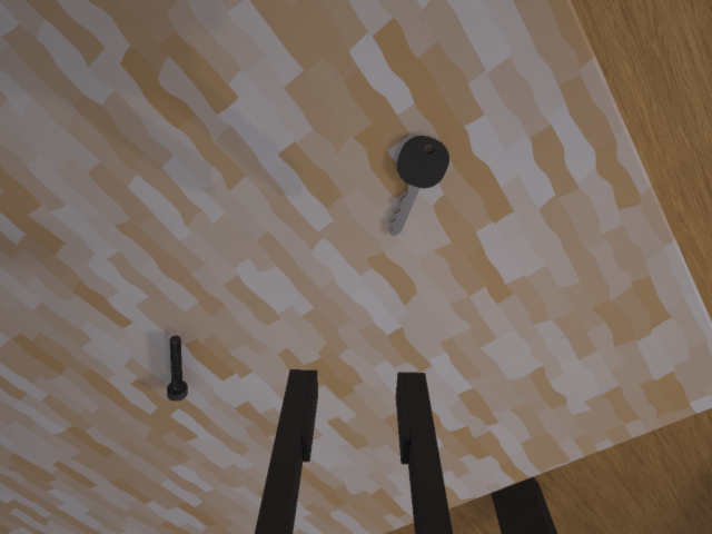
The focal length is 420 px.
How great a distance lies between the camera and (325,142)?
183mm

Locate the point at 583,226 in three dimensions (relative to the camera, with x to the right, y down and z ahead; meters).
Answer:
(0.106, -0.019, 0.197)

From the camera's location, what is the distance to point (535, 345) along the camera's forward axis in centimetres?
23.1

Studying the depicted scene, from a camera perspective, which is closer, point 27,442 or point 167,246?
point 167,246

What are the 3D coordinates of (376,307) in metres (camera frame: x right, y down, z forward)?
(0.011, 0.021, 0.223)

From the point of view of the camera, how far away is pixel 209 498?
308 mm

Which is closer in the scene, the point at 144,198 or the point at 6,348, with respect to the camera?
the point at 144,198

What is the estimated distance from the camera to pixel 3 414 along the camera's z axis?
272 mm

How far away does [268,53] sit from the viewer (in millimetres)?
167

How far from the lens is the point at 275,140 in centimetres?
18.3

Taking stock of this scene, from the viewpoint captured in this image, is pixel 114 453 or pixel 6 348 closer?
pixel 6 348

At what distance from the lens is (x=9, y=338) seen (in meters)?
0.24

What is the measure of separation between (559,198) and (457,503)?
22.7cm

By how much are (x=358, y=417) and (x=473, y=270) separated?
4.71 inches

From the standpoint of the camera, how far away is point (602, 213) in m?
0.19

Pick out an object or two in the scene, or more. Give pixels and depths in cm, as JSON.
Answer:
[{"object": "bolt", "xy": [177, 382], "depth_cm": 24.3}, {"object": "key", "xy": [418, 172], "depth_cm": 18.4}]

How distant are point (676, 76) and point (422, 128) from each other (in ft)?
3.21

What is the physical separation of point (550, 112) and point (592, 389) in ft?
0.53
